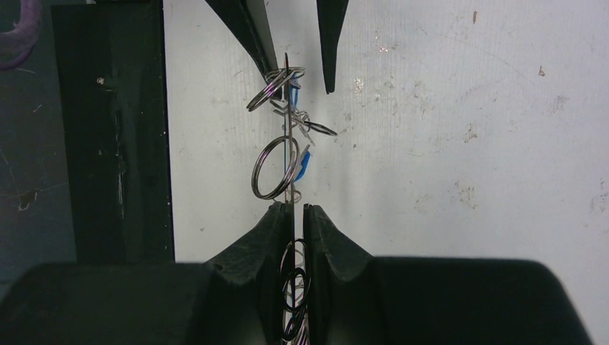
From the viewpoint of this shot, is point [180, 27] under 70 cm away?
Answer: yep
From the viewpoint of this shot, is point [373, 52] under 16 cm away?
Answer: nope
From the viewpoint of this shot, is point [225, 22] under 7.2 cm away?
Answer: nope
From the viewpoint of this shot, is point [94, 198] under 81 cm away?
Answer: yep
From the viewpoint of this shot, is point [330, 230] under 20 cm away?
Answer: yep
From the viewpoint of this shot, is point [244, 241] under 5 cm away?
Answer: nope
